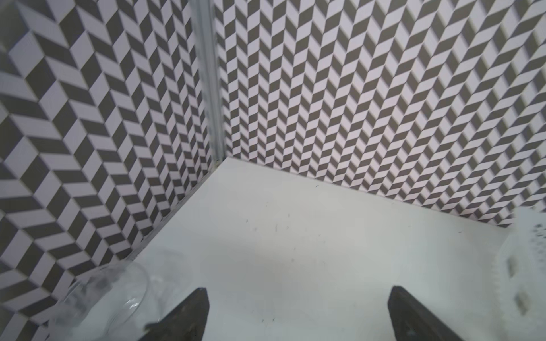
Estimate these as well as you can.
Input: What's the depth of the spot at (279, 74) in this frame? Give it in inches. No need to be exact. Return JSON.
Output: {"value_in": 17}
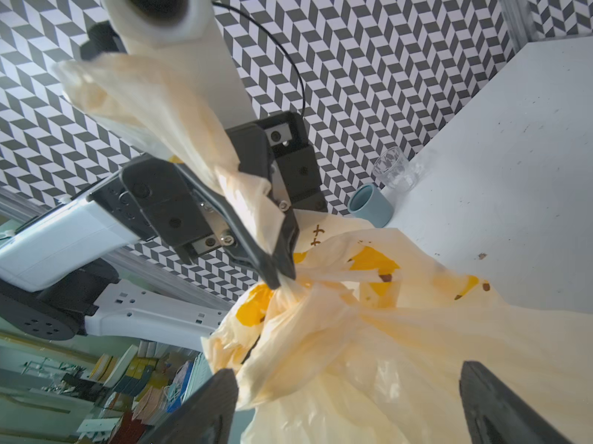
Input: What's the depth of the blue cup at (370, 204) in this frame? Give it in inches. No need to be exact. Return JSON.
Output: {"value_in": 20}
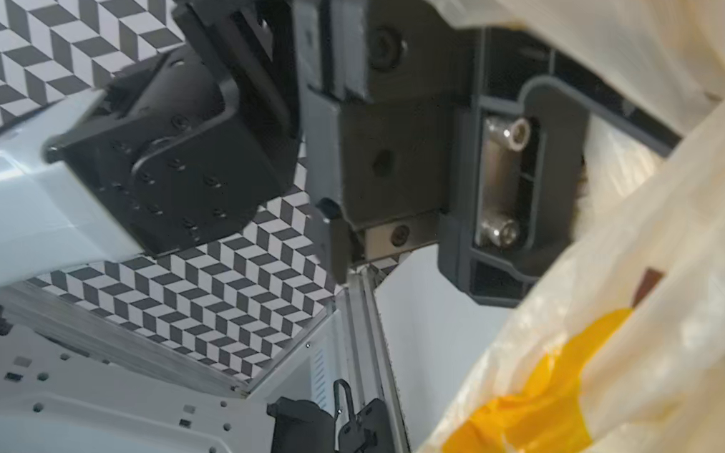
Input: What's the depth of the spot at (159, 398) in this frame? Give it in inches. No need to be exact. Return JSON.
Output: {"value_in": 14}
